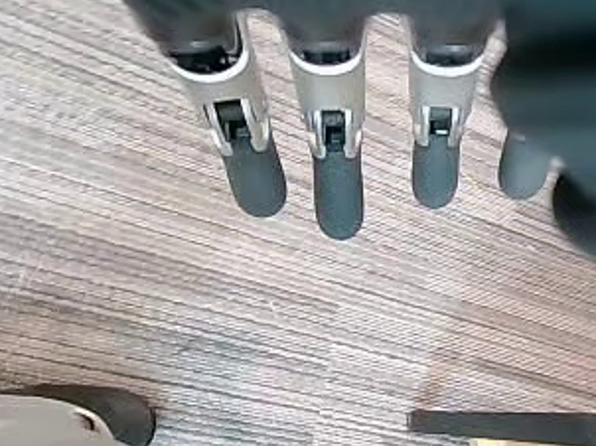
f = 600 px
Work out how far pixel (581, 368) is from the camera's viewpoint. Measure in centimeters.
65.7 centimeters, roughly.

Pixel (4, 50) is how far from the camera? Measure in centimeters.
It's roughly 56.3 centimeters from the lens.

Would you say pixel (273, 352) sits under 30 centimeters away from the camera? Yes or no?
no

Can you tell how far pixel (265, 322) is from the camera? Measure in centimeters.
Roughly 56.6 centimeters.

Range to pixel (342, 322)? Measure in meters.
Close to 0.588 meters.

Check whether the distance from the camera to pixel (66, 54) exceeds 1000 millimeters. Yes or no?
no

